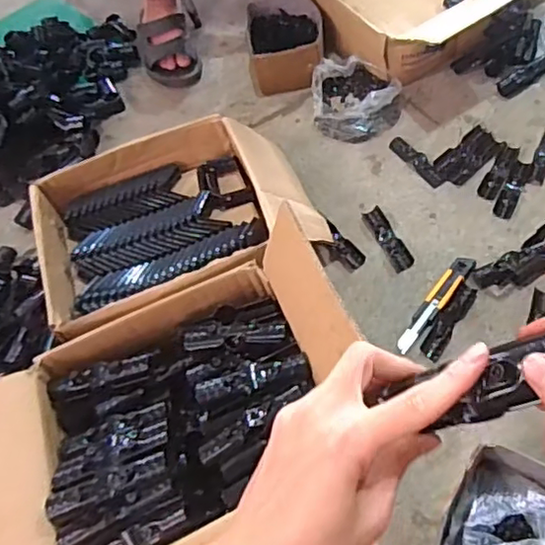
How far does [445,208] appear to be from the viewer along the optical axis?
1007 mm

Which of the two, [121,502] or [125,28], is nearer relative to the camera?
[121,502]

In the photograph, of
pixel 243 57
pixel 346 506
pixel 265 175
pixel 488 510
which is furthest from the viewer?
pixel 243 57

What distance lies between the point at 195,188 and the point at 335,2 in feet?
1.561

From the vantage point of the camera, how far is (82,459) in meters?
0.790

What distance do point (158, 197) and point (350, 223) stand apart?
0.331 m

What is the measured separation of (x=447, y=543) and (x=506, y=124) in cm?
71.1

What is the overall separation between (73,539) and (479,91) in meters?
0.950

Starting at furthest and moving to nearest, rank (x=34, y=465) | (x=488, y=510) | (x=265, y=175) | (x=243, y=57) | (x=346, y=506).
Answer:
(x=243, y=57)
(x=265, y=175)
(x=34, y=465)
(x=488, y=510)
(x=346, y=506)

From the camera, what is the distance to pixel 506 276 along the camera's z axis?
3.009ft

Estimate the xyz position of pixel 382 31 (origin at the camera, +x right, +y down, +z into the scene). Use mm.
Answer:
(210, -461, 1102)

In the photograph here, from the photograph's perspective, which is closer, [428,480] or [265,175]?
[428,480]

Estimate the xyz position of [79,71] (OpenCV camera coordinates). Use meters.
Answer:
(-0.385, -0.420, 1.303)

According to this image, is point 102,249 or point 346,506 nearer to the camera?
point 346,506

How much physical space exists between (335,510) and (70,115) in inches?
41.24

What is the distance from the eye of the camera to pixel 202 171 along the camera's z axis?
1052mm

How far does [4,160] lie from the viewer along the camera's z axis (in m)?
1.198

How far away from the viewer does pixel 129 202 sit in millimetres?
1084

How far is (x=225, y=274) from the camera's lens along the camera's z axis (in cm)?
88.4

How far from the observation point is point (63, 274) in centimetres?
98.4

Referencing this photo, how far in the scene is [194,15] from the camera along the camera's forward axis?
137.3 centimetres

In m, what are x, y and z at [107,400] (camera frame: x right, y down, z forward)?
(-0.199, 0.154, 0.851)

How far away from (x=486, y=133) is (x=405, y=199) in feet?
0.684
